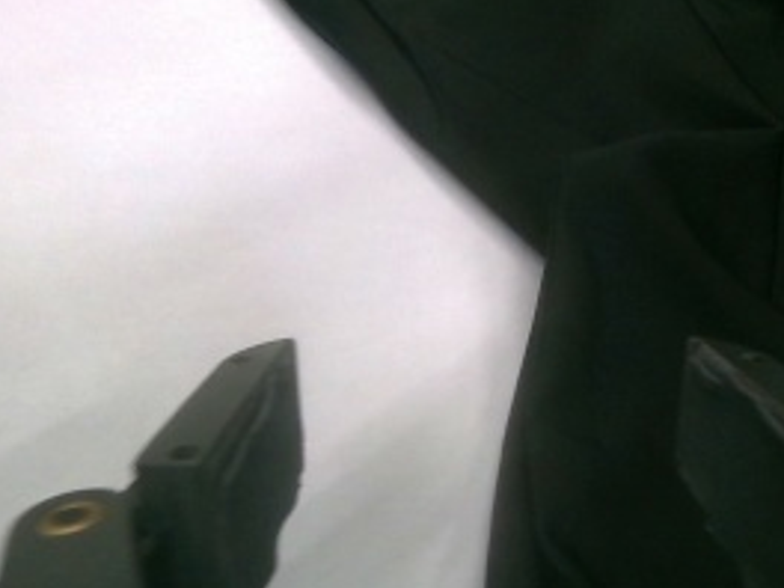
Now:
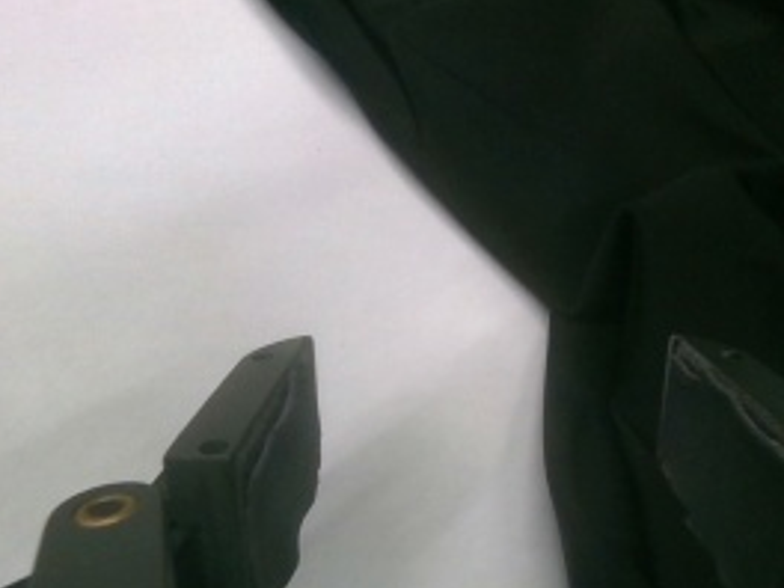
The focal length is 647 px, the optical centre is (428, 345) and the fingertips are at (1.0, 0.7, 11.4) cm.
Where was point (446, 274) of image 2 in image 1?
[455, 268]
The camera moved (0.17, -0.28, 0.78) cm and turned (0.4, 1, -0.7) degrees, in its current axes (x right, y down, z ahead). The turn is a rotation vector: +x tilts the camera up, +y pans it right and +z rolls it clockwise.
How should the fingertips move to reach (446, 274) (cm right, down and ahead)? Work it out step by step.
Same point in image 1: (455, 268)
Lens distortion: small
Without the rotation = (455, 268) rotated by (-0.4, -1, 0.7) degrees = (445, 273)
Disparity in x = 445 - 446 = -1 px, too small to triangulate
Depth: about 16.4 cm
Right of the camera = (x - centre x) * depth / focal length = (446 - 428) * 16.4 / 647 = 0.5 cm
Down from the camera = (y - centre y) * depth / focal length = (274 - 345) * 16.4 / 647 = -1.8 cm
From the fingertips = (right, down, depth) - fingertips = (0.5, -1.8, 16.4) - (1.0, 0.7, 11.4) = (-0.5, -2.5, 5.0) cm
Between the fingers? no
